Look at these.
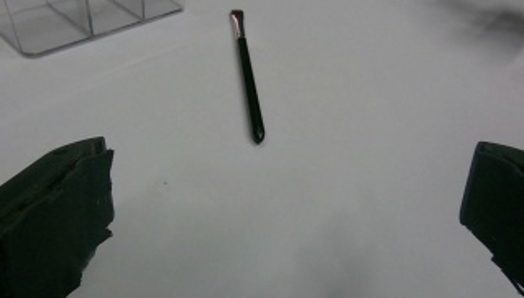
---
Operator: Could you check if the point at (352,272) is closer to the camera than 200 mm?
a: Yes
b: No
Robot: a
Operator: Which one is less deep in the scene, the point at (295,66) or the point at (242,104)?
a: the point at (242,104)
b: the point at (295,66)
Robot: a
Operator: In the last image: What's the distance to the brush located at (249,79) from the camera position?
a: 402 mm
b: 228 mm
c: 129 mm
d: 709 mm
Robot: b
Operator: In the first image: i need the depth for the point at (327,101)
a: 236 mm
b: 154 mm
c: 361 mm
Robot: a
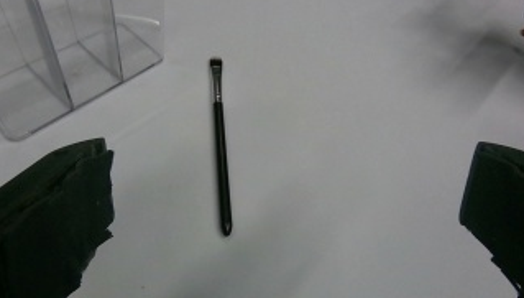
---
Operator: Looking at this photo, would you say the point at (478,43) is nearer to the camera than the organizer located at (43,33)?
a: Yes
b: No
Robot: b
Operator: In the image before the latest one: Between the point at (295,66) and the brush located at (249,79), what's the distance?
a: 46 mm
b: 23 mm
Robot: a
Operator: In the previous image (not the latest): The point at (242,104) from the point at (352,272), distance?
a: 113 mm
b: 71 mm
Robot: a
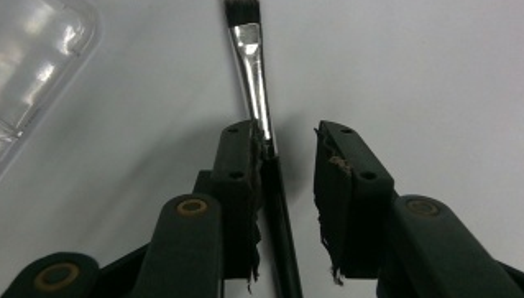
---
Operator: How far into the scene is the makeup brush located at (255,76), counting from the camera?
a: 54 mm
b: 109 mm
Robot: b
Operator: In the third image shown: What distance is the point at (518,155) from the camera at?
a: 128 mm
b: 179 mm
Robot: a
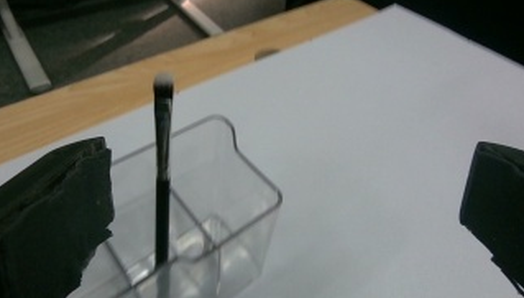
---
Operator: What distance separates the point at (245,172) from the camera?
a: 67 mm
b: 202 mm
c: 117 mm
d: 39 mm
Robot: b
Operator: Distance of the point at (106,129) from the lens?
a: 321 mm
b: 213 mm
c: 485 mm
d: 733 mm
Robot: a
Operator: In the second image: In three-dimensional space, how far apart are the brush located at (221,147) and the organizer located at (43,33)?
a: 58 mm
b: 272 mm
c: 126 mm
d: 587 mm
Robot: c
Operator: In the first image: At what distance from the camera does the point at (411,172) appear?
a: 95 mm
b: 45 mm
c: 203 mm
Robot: c
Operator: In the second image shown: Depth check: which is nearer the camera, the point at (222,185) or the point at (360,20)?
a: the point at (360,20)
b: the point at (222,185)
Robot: b
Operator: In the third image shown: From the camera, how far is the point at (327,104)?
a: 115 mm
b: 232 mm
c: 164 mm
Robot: a
